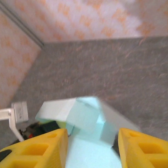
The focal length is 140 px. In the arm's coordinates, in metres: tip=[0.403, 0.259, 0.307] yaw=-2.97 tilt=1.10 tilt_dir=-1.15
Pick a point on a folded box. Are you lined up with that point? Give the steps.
Folded box: at (84, 117)
Where the gripper would land, going straight down: (147, 160)
Error right in the image ≈ -0.059 m
Error up in the image ≈ 0.050 m
Image right, in the arm's axes = (cos(yaw), sin(yaw)) = (cos(-2.97), sin(-2.97)) = (-0.985, -0.171)
Image up, in the arm's axes = (-sin(yaw), cos(yaw)) = (0.171, -0.985)
Move = error right × image right + error up × image up = -0.059 × (-0.985, -0.171) + 0.050 × (0.171, -0.985) = (0.067, -0.039) m
Target = tip + move = (0.403, 0.259) + (0.067, -0.039) = (0.470, 0.220) m
Distance to move = √(0.067² + (-0.039)²) = 0.078 m
Lined up (within 0.02 m)? 0.078 ≥ 0.02, so no
